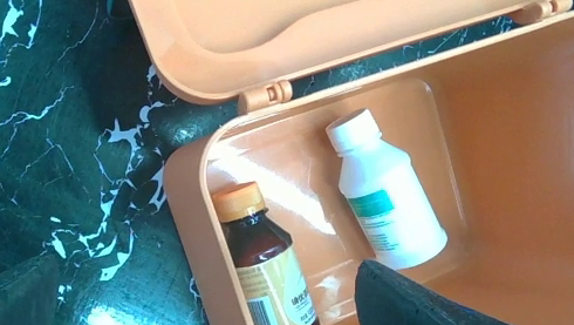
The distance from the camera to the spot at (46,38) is 0.281 m.
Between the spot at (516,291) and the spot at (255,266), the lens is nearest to the spot at (255,266).
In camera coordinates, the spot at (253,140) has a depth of 0.325 m.
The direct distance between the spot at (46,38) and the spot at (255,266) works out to 0.178 m.
